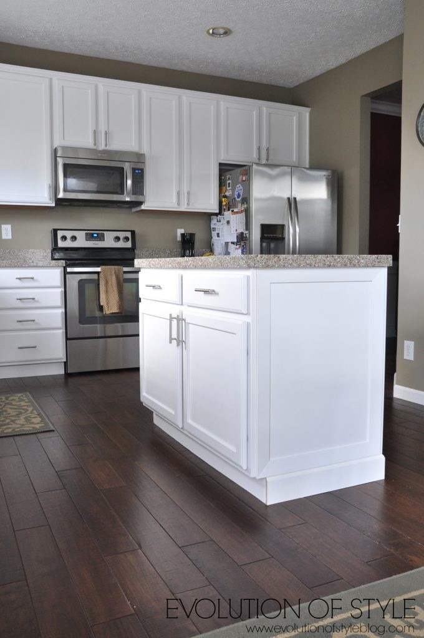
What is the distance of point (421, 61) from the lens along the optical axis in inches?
137

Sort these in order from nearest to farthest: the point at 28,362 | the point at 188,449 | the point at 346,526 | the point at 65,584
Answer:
the point at 65,584, the point at 346,526, the point at 188,449, the point at 28,362

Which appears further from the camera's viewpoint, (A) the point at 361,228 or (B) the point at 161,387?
(A) the point at 361,228

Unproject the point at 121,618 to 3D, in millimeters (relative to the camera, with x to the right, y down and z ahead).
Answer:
(-217, 716, 1362)

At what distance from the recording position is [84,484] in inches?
87.1

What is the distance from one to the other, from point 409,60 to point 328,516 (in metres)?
2.96

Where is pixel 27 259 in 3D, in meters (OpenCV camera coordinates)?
(-1.49, -0.48, 4.60)

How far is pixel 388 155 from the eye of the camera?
6230mm

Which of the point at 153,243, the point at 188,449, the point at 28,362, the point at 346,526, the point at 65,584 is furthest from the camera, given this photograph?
the point at 153,243

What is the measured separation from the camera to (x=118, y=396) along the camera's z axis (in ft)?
12.1

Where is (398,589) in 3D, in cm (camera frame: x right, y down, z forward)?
(48, 70, 147)

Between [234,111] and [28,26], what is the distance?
1.80 m

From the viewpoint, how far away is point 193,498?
207cm

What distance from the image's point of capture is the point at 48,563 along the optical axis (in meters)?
1.62

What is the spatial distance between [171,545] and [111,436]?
3.85 ft

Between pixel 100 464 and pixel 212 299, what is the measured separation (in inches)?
34.3

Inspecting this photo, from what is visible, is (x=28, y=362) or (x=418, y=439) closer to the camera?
(x=418, y=439)

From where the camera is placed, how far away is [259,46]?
4.49 metres

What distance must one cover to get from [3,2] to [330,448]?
11.3ft

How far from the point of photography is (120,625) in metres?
1.34

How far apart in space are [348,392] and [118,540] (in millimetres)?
984

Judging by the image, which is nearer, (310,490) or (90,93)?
(310,490)

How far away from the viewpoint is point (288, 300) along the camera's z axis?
200 cm
